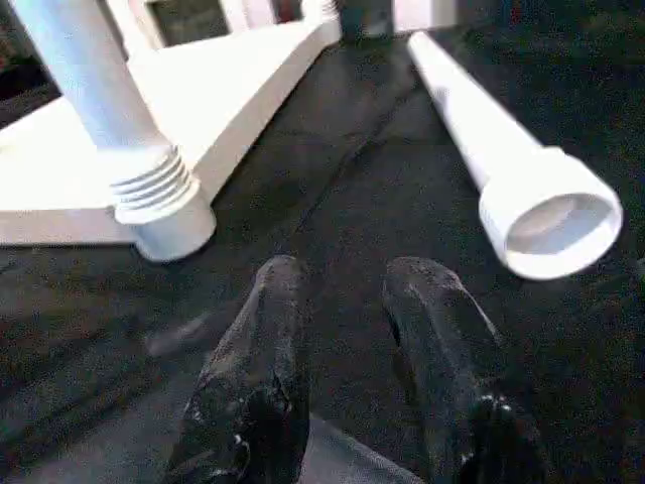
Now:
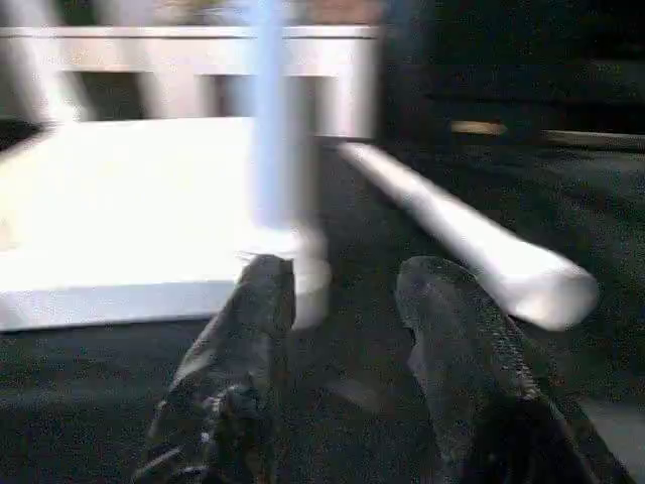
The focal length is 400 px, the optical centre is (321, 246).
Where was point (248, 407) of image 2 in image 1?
on the gripper
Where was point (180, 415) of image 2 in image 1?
on the gripper
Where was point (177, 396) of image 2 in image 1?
on the gripper
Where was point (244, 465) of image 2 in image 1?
on the gripper
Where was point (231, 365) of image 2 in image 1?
on the gripper
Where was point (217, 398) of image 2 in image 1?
on the gripper
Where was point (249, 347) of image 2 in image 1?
on the gripper
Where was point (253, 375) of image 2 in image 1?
on the gripper
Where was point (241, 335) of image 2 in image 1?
on the gripper
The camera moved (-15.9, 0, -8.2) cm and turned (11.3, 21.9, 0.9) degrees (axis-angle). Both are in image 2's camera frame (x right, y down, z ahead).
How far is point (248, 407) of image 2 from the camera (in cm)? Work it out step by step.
Match in image 1: it moves with the camera, so can't triangulate
Estimated depth ≈ 6.3 cm
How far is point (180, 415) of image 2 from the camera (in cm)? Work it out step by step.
Match in image 1: it moves with the camera, so can't triangulate
Estimated depth ≈ 6.2 cm
